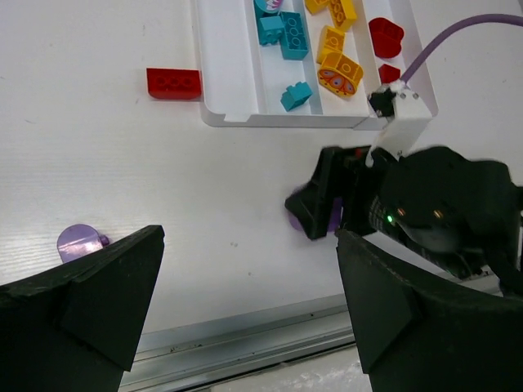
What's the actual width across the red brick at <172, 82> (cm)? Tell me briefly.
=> The red brick at <172, 82> measures 3.8 cm across.
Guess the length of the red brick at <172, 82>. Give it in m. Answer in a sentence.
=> At its longest, the red brick at <172, 82> measures roughly 0.064 m.
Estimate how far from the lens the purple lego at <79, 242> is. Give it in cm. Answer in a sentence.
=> The distance from the camera to the purple lego at <79, 242> is 31.2 cm.
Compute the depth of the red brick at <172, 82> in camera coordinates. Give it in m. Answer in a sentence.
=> Seen from the camera, the red brick at <172, 82> lies at a depth of 0.391 m.
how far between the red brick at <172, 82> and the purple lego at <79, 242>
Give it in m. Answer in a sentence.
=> The actual distance between the red brick at <172, 82> and the purple lego at <79, 242> is close to 0.213 m.
